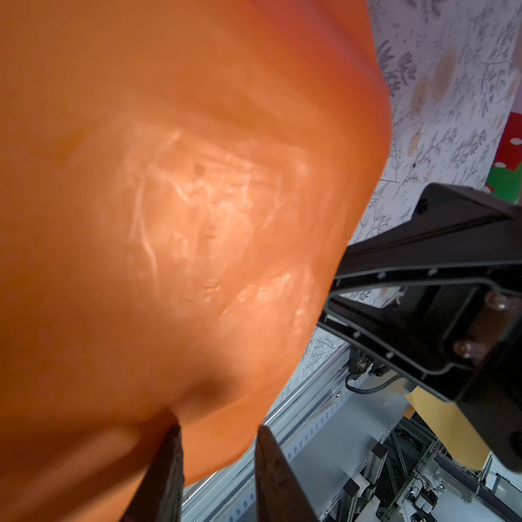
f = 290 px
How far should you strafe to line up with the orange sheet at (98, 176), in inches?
left: 0.7 inches
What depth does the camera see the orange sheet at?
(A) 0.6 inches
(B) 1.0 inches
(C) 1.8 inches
(C) 1.8 inches
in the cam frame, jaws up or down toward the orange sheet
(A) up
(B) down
(A) up
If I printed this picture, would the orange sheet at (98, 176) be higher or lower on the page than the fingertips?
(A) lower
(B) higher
(B) higher
